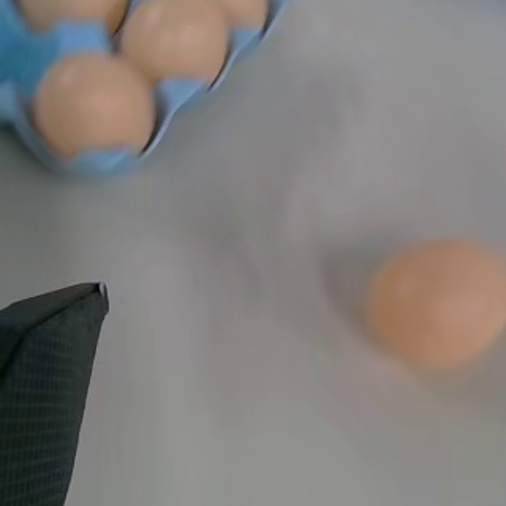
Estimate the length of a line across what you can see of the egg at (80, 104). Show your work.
Actual span: about 4.3 cm
Edge pixels: (33, 108), (153, 99)
Span in the image = sqrt((153 - 33)^2 + (108 - 99)^2) = 120 px
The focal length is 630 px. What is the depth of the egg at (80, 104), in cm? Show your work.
Depth = focal length * actual span / span in the image = 630 * 4.3 / 120 = 22.6 cm
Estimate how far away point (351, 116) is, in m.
0.293
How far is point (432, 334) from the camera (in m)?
0.193
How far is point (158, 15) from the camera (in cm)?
25.6
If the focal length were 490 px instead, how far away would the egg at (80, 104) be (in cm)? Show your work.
Depth = focal length * actual span / span in the image = 490 * 4.3 / 120 = 17.6 cm
